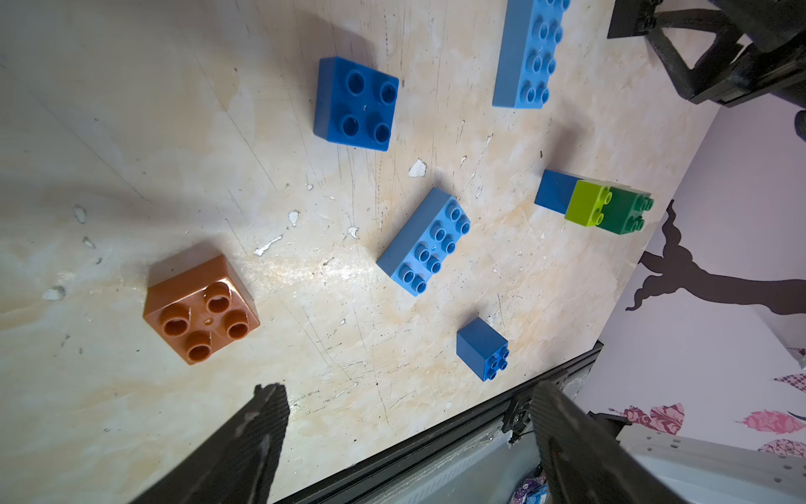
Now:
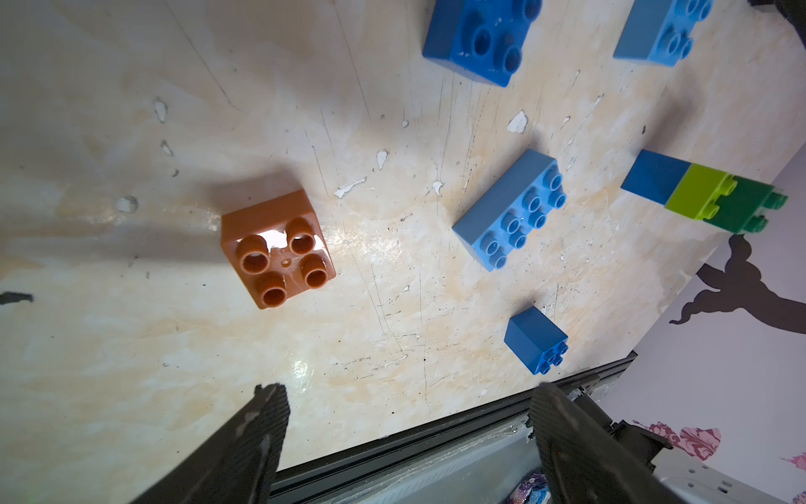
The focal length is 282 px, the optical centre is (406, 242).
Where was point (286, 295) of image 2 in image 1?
[211, 349]
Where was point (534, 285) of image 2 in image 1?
[473, 299]
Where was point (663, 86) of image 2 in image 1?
[548, 118]
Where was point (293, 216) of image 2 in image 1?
[211, 282]
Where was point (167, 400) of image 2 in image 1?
[112, 464]
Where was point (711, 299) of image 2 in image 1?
[656, 283]
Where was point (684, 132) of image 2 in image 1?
[582, 149]
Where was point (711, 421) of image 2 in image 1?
[675, 397]
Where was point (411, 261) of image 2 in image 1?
[342, 297]
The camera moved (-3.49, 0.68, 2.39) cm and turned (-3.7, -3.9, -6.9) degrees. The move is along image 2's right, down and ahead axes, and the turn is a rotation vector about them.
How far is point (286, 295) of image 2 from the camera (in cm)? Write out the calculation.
Match in image 1: (211, 349)
Lens distortion: small
Corrected for the turn = (211, 349) rotated by (3.7, 3.9, 6.9) degrees = (232, 303)
Parallax in x = 232 - 286 = -54 px
Pixels from centre = 232 - 406 = -174 px
Depth = (focal length * move right - pixels from centre * move ahead) / parallax = (282 * (-3.49) - (-174) * 2.39) / (-54) = (-984.18 - (-415.86)) / (-54) = -568.32 / (-54) = 10.5 cm
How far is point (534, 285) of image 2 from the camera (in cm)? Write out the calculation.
Match in image 1: (473, 299)
Lens distortion: small
Corrected for the turn = (473, 299) rotated by (3.7, 3.9, 6.9) degrees = (486, 290)
Parallax in x = 486 - 534 = -48 px
Pixels from centre = 486 - 406 = 80 px
Depth = (focal length * move right - pixels from centre * move ahead) / parallax = (282 * (-3.49) - 80 * 2.39) / (-48) = (-984.18 - 191.2) / (-48) = -1175.38 / (-48) = 24.5 cm
